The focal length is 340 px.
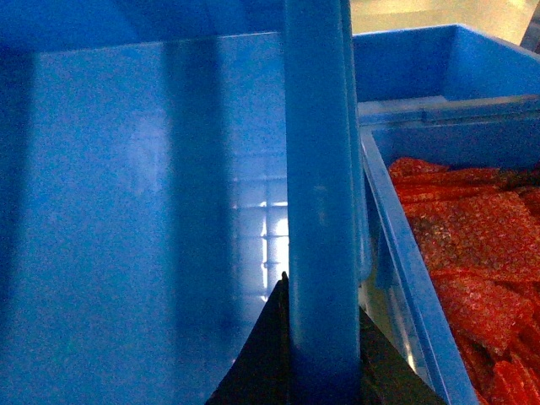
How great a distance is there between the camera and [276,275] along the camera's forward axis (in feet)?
0.763

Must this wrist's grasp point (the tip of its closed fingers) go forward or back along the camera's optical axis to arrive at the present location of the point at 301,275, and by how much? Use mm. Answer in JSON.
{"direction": "back", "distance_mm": 30}

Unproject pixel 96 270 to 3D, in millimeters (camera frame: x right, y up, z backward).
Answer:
(-130, -44, -243)

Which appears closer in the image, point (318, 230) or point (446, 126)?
point (318, 230)

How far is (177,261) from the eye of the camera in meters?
0.241

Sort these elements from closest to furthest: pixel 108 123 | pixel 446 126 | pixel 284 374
pixel 284 374 → pixel 108 123 → pixel 446 126

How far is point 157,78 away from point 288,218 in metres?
0.253

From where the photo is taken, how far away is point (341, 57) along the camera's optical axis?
8.2 centimetres

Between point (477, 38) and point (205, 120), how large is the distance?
578 mm

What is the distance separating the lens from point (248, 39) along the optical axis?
0.900ft

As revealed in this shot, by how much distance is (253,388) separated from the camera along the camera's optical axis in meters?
0.064

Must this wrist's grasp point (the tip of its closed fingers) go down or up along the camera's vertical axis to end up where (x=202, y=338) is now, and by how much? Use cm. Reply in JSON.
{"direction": "down", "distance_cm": 6.3}

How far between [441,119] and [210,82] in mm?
366

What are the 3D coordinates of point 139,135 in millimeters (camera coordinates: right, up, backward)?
(-109, 59, -269)

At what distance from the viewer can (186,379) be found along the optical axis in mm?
215

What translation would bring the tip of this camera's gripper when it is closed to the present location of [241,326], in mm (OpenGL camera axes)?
(-32, -55, -123)

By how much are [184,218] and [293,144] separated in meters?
0.187

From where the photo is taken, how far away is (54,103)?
0.919ft

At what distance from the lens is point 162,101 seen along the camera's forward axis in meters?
0.273

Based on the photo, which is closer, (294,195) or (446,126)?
(294,195)

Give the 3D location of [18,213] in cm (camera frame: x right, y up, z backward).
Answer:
(-20.0, -0.3, -26.0)

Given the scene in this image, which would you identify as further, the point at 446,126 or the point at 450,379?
the point at 446,126

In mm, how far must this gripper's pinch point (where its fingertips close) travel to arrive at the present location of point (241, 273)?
140

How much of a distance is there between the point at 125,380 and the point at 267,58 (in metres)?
0.255

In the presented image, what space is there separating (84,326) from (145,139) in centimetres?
14.4

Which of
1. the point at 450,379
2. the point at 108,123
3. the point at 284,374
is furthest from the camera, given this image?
the point at 108,123

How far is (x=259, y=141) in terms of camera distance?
25.9cm
